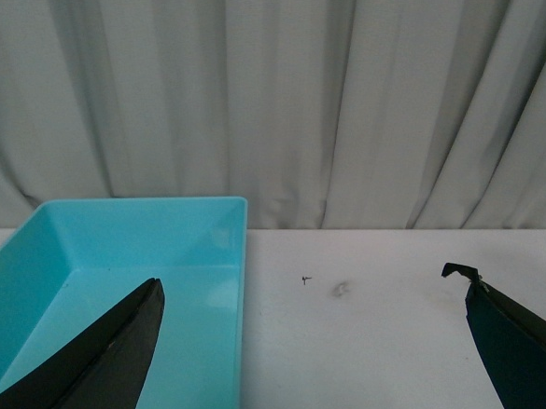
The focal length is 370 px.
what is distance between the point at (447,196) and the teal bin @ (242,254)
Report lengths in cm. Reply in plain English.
That's roughly 33.6 cm.
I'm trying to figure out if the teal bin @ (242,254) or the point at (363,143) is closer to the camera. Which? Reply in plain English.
The closer one is the teal bin @ (242,254).
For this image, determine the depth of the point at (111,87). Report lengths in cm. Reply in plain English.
Its depth is about 43.0 cm.
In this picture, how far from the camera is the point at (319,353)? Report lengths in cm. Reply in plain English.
Approximately 38.7 cm.
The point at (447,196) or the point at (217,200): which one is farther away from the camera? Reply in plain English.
The point at (447,196) is deeper.
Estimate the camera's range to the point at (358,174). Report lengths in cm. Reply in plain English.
It's roughly 50.4 cm from the lens.
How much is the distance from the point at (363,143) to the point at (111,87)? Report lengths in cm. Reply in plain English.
The distance is about 31.1 cm.
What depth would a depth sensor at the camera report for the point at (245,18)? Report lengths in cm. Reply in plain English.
About 38.1 cm from the camera.
